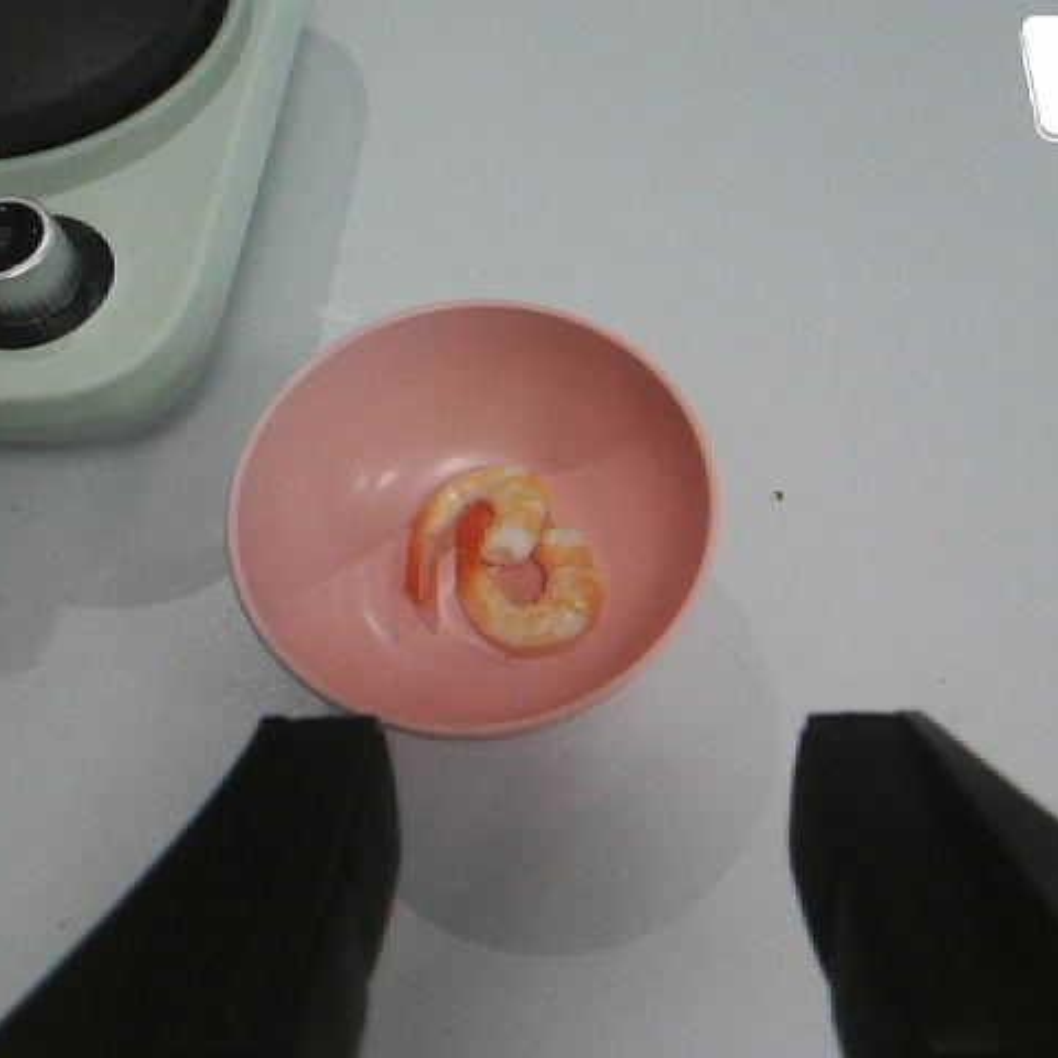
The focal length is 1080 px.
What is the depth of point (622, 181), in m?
0.432
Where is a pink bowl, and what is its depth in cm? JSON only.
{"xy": [439, 391], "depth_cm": 34.2}
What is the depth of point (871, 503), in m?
0.363
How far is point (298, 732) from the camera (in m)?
0.108
